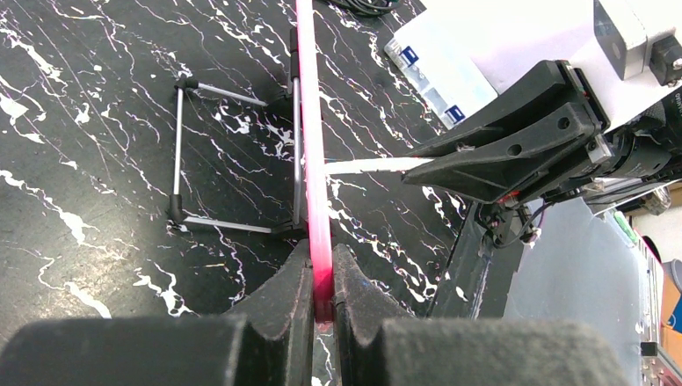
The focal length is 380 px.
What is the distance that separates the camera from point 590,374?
0.031 m

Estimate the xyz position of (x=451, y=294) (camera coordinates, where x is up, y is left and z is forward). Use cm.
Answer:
(-13.6, -14.8, 51.3)

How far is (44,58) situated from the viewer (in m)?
0.326

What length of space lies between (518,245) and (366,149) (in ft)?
1.086

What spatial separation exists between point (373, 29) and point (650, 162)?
45.2 centimetres

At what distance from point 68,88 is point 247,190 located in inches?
7.19

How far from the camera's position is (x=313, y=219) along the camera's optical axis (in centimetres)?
12.0

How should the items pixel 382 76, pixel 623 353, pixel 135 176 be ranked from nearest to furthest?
pixel 135 176
pixel 382 76
pixel 623 353

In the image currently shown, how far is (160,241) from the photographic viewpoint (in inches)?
12.88

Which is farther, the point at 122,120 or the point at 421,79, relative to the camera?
the point at 421,79

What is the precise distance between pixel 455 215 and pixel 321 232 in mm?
493

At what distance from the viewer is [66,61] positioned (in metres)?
0.336

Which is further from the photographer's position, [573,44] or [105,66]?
[573,44]

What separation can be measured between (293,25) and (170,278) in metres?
0.373

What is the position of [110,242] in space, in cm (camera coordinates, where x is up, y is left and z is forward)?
(-4.1, 19.1, 30.5)

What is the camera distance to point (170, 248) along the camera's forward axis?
0.330 metres

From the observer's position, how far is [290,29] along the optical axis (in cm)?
51.8

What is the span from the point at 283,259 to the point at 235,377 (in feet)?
1.192

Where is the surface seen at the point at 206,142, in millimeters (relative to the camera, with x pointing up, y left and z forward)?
(51, 138, 388)

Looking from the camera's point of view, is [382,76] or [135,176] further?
[382,76]

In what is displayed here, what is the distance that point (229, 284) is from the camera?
34.8 cm

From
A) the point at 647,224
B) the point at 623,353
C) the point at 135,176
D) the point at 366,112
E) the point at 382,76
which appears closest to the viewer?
the point at 135,176

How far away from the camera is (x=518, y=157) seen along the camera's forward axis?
0.857ft
